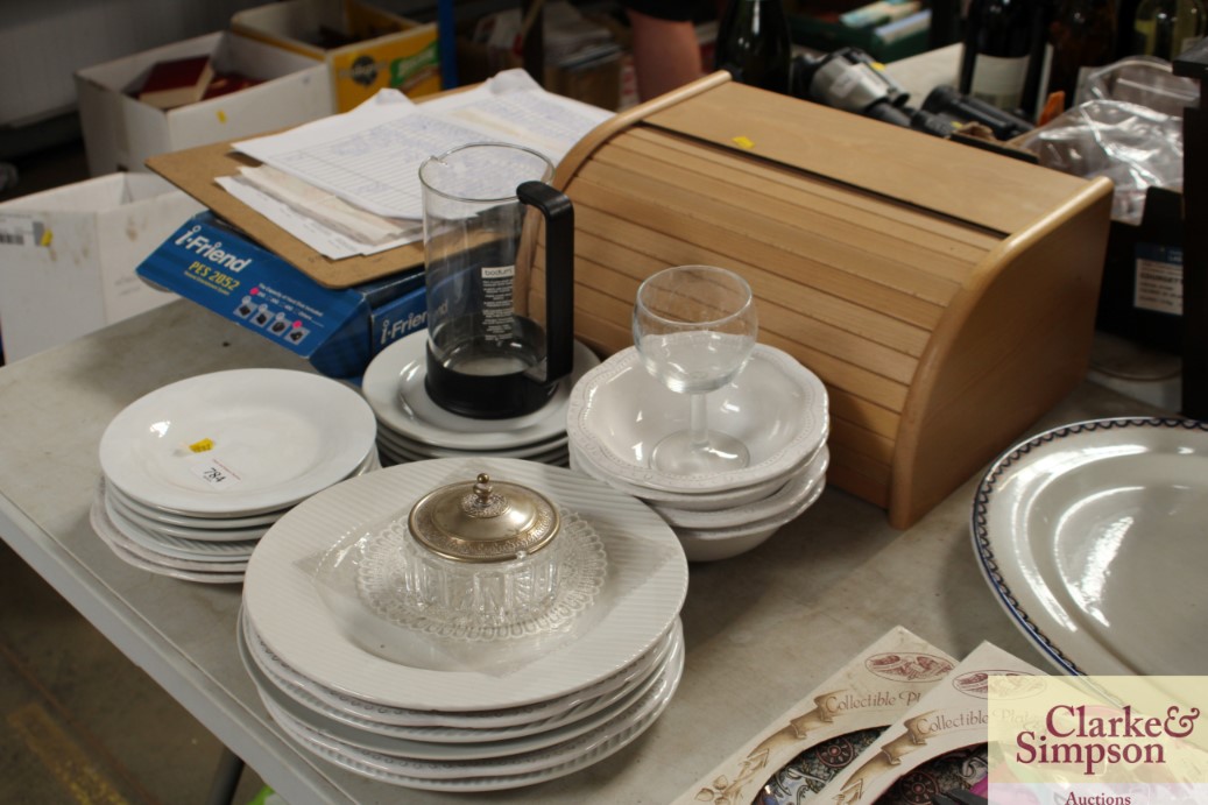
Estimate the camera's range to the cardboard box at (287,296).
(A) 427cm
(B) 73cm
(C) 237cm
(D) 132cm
D
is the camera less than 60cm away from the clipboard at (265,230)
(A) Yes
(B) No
B
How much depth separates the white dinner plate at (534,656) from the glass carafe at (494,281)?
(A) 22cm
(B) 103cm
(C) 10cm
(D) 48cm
A
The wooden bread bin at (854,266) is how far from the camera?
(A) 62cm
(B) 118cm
B
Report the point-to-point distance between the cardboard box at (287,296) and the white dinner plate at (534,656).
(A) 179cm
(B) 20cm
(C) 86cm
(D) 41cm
D
